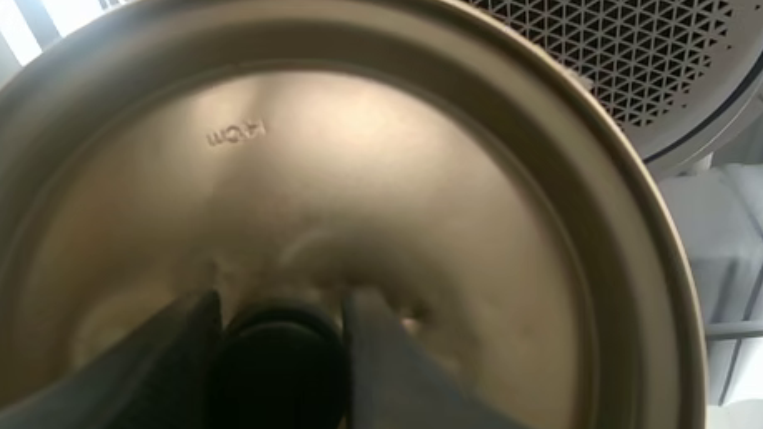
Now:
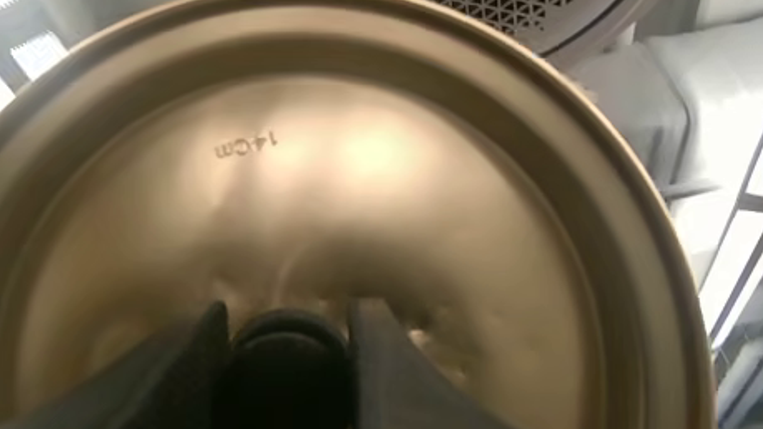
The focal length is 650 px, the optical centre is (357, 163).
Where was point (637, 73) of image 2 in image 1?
[714, 200]
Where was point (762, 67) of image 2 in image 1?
out of view
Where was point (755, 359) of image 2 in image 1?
out of view
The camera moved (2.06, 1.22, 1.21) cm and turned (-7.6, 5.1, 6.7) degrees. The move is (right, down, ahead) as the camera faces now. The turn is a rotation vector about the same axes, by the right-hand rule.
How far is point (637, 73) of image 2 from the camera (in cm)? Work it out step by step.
Same point in image 1: (714, 200)
Lens distortion: small
Without the rotation = (714, 200) rotated by (7.6, -5.1, -6.7) degrees = (641, 77)
Shift in x = 641 − 637 = 4 px, too small to triangulate
Depth ≈ 213.9 cm
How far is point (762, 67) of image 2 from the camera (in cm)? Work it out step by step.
Same point in image 1: out of view, so can't triangulate
Depth ≈ 205.2 cm
